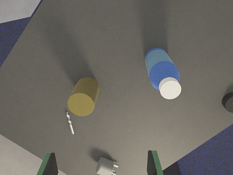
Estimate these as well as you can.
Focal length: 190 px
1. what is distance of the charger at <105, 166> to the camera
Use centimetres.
51.3
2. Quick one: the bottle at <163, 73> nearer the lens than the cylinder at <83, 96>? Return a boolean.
true
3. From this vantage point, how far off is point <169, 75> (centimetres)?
28.7
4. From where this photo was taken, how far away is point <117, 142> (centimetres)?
51.6
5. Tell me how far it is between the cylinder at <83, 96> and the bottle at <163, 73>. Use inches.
6.3
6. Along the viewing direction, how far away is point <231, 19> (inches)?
14.4
